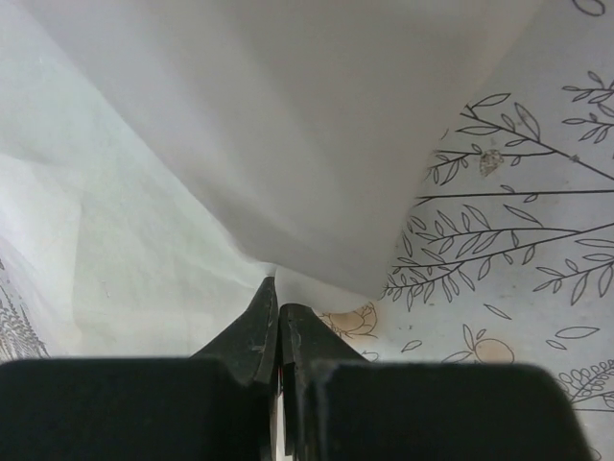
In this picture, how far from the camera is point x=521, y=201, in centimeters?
10.1 centimeters

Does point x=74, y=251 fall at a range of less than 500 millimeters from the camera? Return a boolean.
True

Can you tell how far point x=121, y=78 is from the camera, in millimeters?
154 millimeters

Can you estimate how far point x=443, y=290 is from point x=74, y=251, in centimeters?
20.0 centimeters

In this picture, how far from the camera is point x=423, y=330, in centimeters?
13.0 centimeters

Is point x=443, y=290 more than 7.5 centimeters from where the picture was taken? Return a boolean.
True

